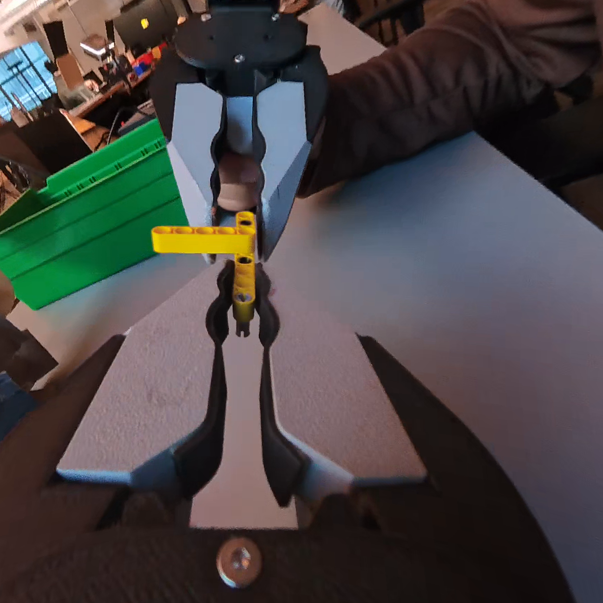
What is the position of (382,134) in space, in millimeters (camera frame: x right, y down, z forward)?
(65, -144, 336)

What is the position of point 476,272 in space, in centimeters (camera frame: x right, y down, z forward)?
(9.8, -1.7, 23.7)

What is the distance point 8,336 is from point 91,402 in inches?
10.12

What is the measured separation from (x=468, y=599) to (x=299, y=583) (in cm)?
2.1

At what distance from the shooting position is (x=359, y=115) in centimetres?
32.2

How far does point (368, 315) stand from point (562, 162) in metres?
0.234

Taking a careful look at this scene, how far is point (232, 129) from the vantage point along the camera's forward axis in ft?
0.708

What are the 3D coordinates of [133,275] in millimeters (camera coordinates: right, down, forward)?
(-193, -30, 399)

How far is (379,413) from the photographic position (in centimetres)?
7.9

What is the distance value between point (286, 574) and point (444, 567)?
0.021m

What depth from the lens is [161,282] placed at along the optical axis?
363 millimetres

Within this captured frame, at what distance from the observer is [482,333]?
205mm

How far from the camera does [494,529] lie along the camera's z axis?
0.205ft

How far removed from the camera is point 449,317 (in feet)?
0.715

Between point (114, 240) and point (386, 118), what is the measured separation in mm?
296

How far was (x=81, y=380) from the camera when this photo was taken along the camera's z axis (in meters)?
0.075

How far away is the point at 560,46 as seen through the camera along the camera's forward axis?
0.323 meters
